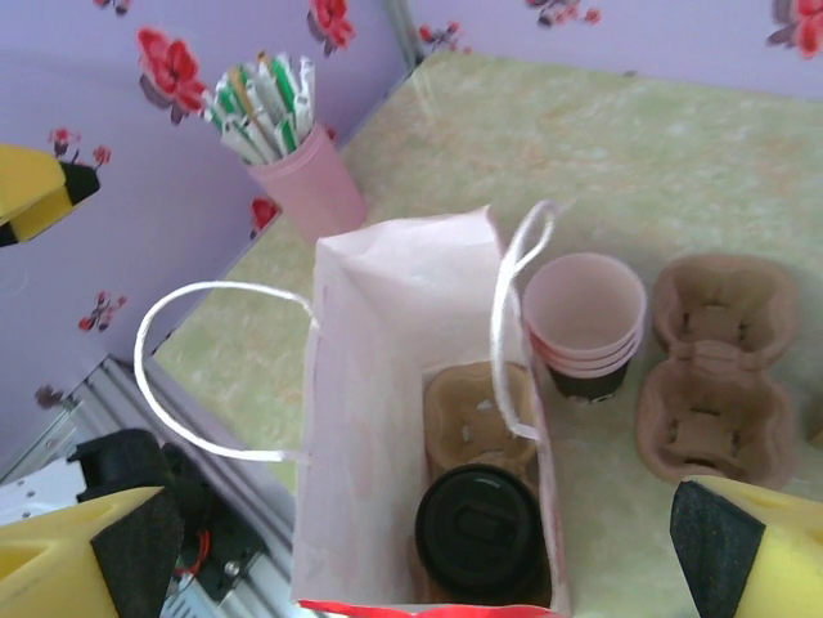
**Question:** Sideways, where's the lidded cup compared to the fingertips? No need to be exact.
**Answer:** right 40mm

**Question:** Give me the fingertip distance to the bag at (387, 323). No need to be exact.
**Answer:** 319mm

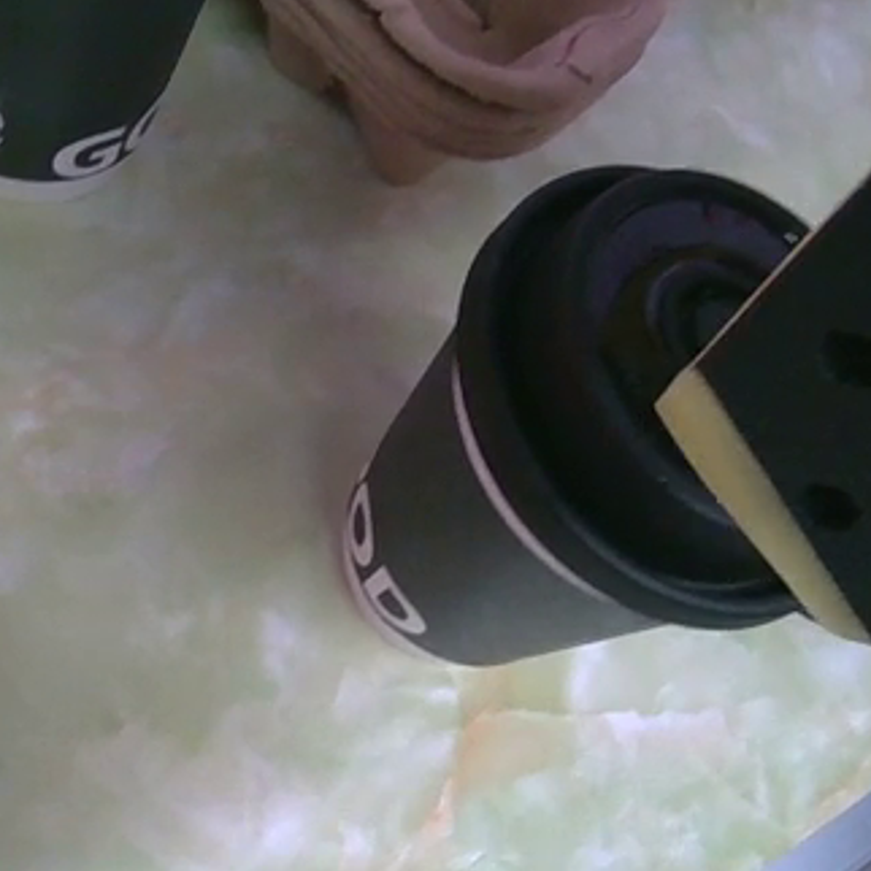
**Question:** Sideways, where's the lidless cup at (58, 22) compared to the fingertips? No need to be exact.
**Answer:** left 68mm

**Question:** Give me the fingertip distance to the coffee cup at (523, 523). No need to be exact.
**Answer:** 92mm

